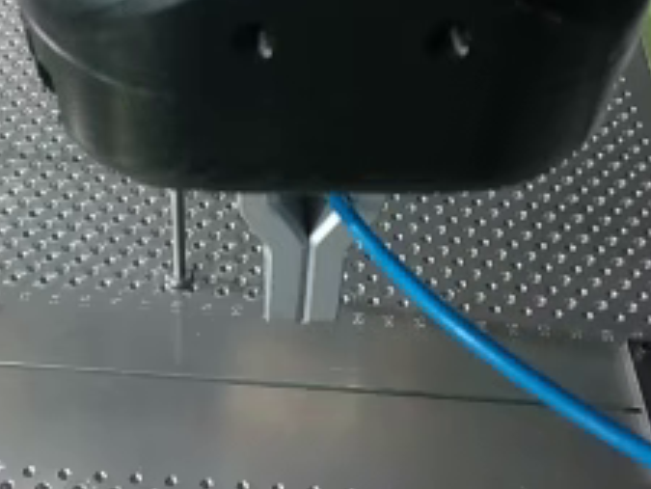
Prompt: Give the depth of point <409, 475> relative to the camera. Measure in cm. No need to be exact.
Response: 51 cm

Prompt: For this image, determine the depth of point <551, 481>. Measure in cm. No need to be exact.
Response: 52 cm

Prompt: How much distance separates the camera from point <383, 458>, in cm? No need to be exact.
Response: 51 cm

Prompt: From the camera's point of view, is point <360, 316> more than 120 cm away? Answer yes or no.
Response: no

